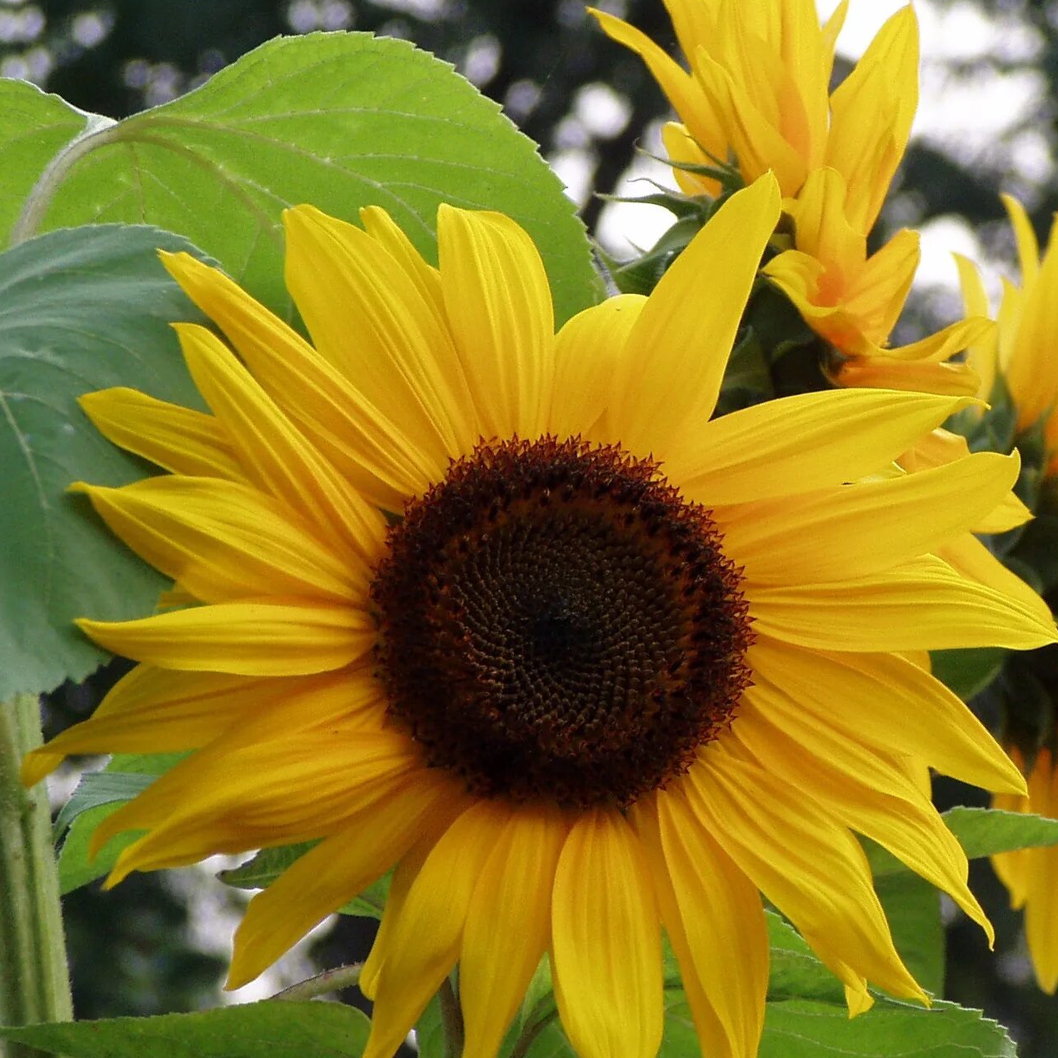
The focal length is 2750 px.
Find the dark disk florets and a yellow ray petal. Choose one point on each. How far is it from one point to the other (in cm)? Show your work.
Dark disk florets: pixel (560, 623), depth ≈ 58.6 cm
Yellow ray petal: pixel (712, 945), depth ≈ 53.2 cm
Gap in the image plane ≈ 6.9 cm
Depth gap = 58.6 − 53.2 = 5.4 cm
Distance = √(gap in the image plane² + depth gap²) = √(6.9² + 5.4²) = 8.8 cm
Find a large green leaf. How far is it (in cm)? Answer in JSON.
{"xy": [282, 157], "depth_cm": 63.6}
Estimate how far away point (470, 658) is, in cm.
56.6
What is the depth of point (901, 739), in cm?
55.4
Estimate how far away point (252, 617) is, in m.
0.519
